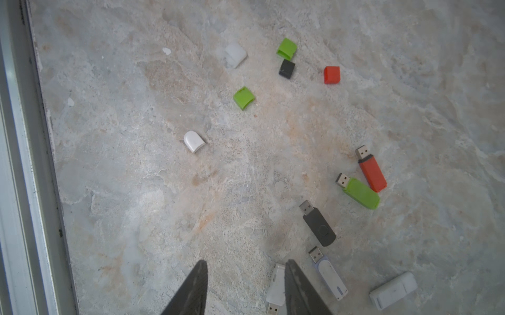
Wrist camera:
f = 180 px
(1) Suppose a half-photo thumbnail must exclude the green drive at pixel 360,192. Which half, left or right, should it show?
Solution: left
(2) Seen from the camera, does reaching the green drive at pixel 360,192 from its right put the hand between the green cap at pixel 243,98 and the green drive at pixel 360,192?
Solution: no
(3) Hit the white rectangular drive at pixel 393,290 from its left side, as seen in the image: would it move toward the picture's middle?
Solution: no
(4) A vertical line starts at the photo's centre and slides sideways. To reach a side edge without ever crossing the red drive at pixel 373,170, which way should it slide, left or right?
Solution: left
(5) In standard image coordinates, where y grows downward, which of the red cap at pixel 332,74 or the red drive at pixel 373,170 has the larger y value?
Solution: the red drive
(6) To move the red drive at pixel 373,170 closer to the middle of the picture, which way would it have to go, left or right?
Solution: left
